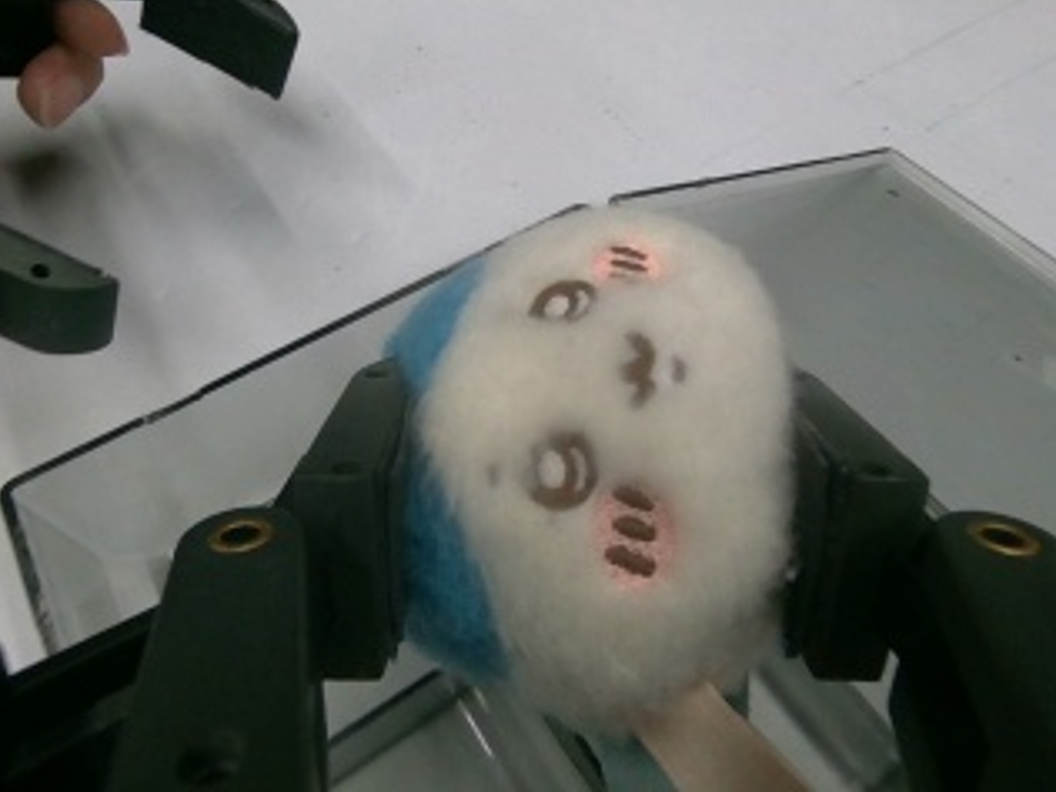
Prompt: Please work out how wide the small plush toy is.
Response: 4.4cm

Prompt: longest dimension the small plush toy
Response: 6.5cm

